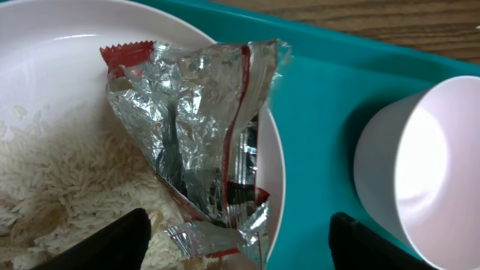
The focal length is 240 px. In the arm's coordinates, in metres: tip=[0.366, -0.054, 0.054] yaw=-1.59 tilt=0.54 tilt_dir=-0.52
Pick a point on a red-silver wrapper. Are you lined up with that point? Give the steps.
Red-silver wrapper: pixel (189, 94)
Where the gripper would land: (237, 220)
Offset right in the picture: about -0.018 m
Offset up in the picture: about 0.052 m
Picture right, in the arm's axes = (cos(yaw), sin(yaw)) = (cos(-1.59), sin(-1.59)) = (-0.019, -1.000)
Picture up, in the arm's axes = (-sin(yaw), cos(yaw)) = (1.000, -0.019)
Move = offset right * picture right + offset up * picture up = -0.018 * (-0.019, -1.000) + 0.052 * (1.000, -0.019) = (0.052, 0.017) m
New position = tip + move = (0.366, -0.054) + (0.052, 0.017) = (0.418, -0.037) m
Length of the move = sqrt(0.052^2 + 0.017^2) = 0.055 m
Lined up (within 0.02 m)? 0.055 >= 0.02, so no
